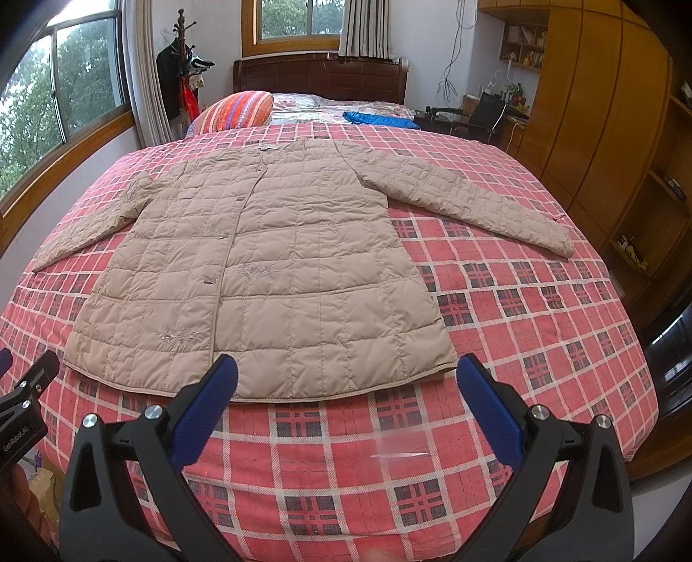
What's the distance from my viewpoint to the striped pillow at column 238, row 110? A rough figure will do.
Approx. 46 inches
Compared with the blue garment at column 380, row 119, is the spot at pixel column 466, row 78 farther from the camera? Reply YES or NO.
YES
Depth reading at the spot at pixel column 291, row 93? A rough figure will do.
Approx. 86 inches
Range to the spot at pixel column 424, row 341? A rough figure will do.
Approx. 7 inches
Is distance camera to the spot at pixel column 319, row 123 smaller than 10 inches? Reply YES or NO.
NO
